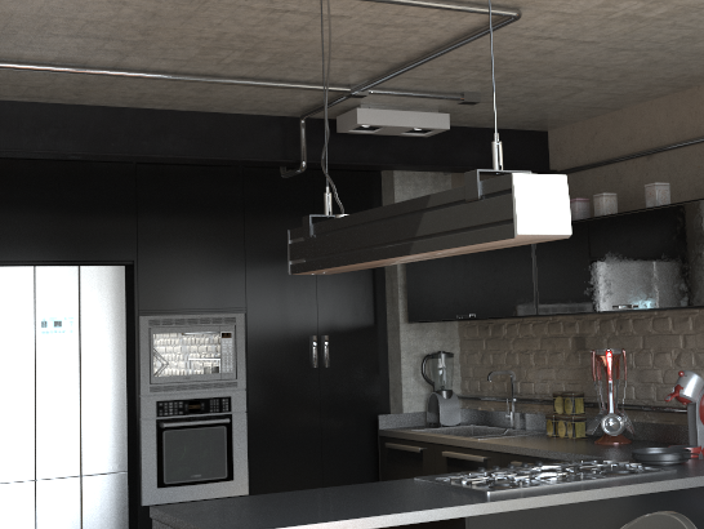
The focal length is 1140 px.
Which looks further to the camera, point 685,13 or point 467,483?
point 467,483

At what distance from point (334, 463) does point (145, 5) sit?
364cm

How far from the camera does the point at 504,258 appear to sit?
560 centimetres

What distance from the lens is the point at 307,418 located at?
6.46 m

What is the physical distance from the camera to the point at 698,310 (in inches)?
194

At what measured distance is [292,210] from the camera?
650 centimetres

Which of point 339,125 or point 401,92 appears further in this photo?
point 339,125

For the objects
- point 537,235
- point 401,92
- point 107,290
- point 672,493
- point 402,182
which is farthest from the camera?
point 402,182

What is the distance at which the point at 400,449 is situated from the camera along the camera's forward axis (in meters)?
6.24

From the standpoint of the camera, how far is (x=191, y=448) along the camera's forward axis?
6.16 m

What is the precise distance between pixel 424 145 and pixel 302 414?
1785 millimetres

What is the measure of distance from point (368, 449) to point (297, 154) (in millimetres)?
2083

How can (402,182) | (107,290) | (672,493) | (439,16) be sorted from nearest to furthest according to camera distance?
(439,16)
(672,493)
(107,290)
(402,182)

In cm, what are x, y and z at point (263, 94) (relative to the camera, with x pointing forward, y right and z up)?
(479, -37, 71)

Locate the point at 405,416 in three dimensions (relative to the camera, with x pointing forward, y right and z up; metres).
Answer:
(6.54, 0.31, -0.86)

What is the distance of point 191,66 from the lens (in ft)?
13.9

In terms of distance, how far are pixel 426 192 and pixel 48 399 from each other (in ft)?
7.93

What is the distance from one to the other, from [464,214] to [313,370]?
4.36m

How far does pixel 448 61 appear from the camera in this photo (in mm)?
4287

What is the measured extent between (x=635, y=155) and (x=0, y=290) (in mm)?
3179

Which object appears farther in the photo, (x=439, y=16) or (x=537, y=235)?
(x=439, y=16)

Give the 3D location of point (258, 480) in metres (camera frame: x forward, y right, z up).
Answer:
(6.31, -0.51, -1.17)

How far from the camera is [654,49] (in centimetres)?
420
